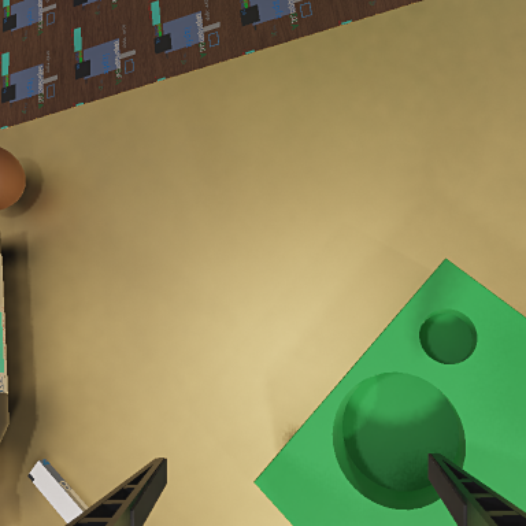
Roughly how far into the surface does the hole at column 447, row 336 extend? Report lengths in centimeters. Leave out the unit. 1.6
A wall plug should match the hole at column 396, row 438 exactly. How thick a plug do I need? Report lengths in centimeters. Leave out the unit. 4.9
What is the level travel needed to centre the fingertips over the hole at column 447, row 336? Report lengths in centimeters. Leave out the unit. 6.4
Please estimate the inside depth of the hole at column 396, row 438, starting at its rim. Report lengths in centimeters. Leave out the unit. 2.7
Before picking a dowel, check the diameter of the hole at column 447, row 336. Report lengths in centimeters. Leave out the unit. 2.1
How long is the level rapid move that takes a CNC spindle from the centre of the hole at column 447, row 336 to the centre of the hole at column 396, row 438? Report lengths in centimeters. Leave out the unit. 4.3
